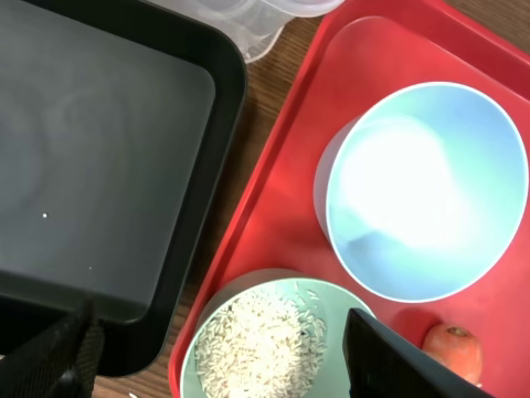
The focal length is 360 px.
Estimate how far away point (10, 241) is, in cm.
21.2
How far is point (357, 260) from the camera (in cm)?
22.0
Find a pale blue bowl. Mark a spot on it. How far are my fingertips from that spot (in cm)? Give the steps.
Where the fingertips would meet: at (219, 327), depth ~ 9.5 cm
Pale blue bowl: at (428, 178), depth ~ 24.0 cm
Forward = object depth - fingertip depth = 24.0 - 9.5 = 14.5 cm
Right of the fingertips ~ 14.0 cm
Down from the fingertips ~ -4.8 cm
Distance = sqrt(forward**2 + right**2 + down**2) = sqrt(14.5**2 + 14.0**2 + (-4.8)**2) = 20.7 cm
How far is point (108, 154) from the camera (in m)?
0.212
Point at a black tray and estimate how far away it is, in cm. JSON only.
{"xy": [56, 104], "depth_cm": 20.3}
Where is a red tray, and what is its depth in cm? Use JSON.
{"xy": [392, 44], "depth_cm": 22.3}
